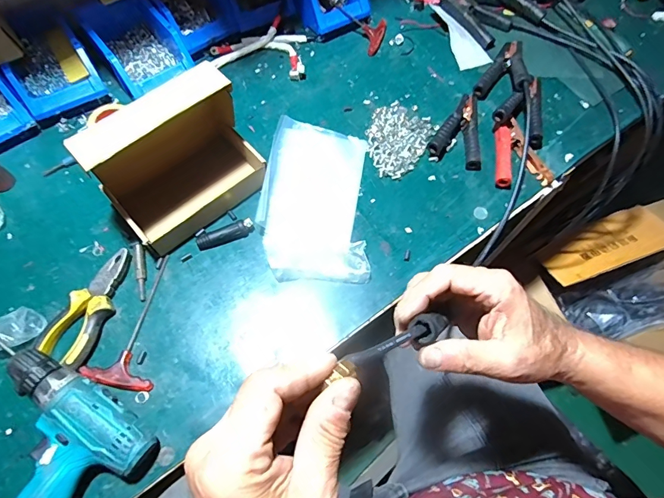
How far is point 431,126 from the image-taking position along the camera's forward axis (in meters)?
0.673

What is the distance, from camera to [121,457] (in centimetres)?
42.3

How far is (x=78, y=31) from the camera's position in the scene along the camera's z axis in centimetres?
63.0

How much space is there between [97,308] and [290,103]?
0.437 metres

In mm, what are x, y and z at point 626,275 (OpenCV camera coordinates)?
(814, 73, 1116)

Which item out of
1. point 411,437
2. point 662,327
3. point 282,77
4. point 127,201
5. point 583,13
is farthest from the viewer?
point 662,327

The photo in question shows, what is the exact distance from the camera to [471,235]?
59.8cm

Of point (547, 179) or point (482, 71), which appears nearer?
point (547, 179)

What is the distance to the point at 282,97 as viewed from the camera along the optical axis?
700 mm

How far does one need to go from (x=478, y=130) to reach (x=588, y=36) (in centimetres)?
30.7

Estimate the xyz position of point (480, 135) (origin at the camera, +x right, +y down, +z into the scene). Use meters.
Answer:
(0.247, -0.189, 0.675)

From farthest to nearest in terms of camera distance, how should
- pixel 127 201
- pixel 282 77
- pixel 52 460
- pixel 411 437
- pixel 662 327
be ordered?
pixel 662 327 → pixel 282 77 → pixel 127 201 → pixel 411 437 → pixel 52 460

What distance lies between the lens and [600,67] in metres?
0.732

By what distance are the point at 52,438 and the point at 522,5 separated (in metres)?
0.989

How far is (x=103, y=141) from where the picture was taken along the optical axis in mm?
455

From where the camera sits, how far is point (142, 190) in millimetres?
625

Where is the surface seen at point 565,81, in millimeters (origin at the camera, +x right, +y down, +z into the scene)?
(421, -302, 731)

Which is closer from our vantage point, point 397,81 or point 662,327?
point 397,81

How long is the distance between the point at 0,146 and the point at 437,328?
687 millimetres

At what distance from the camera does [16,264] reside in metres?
0.557

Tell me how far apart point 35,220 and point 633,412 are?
29.30 inches

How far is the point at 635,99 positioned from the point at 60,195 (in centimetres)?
96.5

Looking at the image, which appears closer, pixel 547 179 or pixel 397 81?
pixel 547 179
